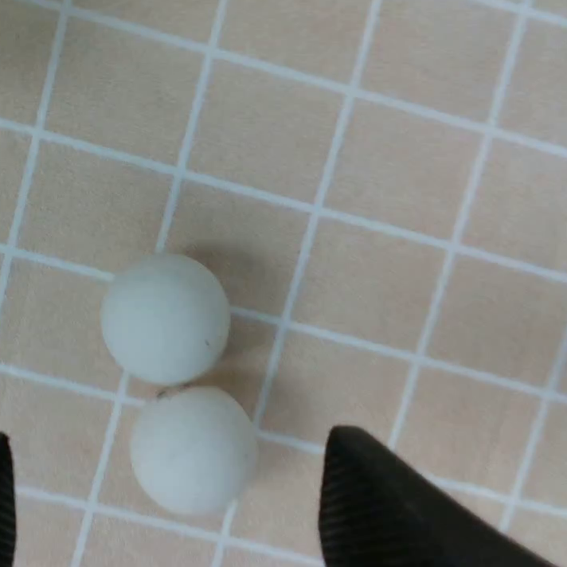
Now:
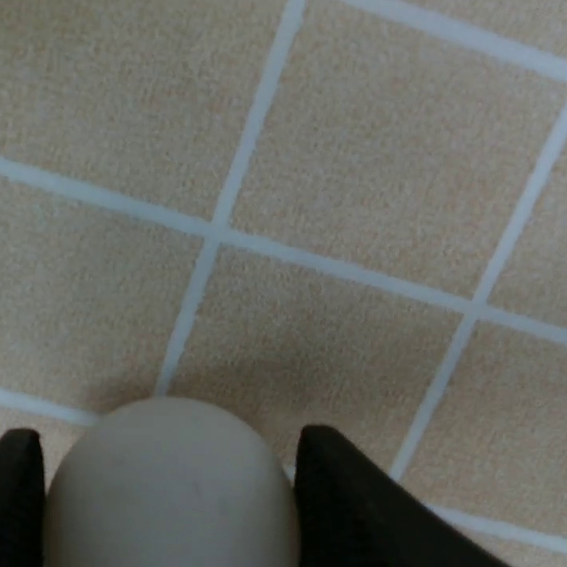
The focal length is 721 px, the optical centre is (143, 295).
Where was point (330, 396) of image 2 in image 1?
[248, 262]
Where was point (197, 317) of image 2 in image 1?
[174, 217]
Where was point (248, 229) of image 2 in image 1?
[198, 168]
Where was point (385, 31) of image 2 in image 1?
[257, 67]
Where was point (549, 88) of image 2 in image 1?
[341, 92]
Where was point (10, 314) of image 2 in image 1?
[76, 218]
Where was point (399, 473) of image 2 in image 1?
[291, 308]
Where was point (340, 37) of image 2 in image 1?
[236, 71]
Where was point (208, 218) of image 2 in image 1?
[177, 163]
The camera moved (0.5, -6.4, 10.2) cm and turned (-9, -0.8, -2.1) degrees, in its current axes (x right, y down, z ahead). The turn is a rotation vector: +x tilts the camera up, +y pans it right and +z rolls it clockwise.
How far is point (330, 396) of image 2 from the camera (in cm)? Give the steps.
Match in image 1: (248, 262)
Lens distortion: small
Without the rotation = (248, 262) rotated by (9, 0.8, 2.1) degrees = (264, 151)
Parallax in y = 151 - 396 = -245 px
Pixels from centre = 151 - 295 = -144 px
Depth = (focal length · move down - pixels from centre · move ahead) / parallax = (721 · (-6.4) - (-144) · 10.2) / (-245) = (-4614.4 - (-1468.8)) / (-245) = -3145.6 / (-245) = 12.8 cm
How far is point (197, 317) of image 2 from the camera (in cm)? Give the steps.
Match in image 1: (174, 217)
Lens distortion: small
Without the rotation = (174, 217) rotated by (9, 0.8, 2.1) degrees = (190, 101)
Parallax in y = 101 - 317 = -216 px
Pixels from centre = 101 - 295 = -194 px
Depth = (focal length · move down - pixels from centre · move ahead) / parallax = (721 · (-6.4) - (-194) · 10.2) / (-216) = (-4614.4 - (-1978.8)) / (-216) = -2635.6 / (-216) = 12.2 cm
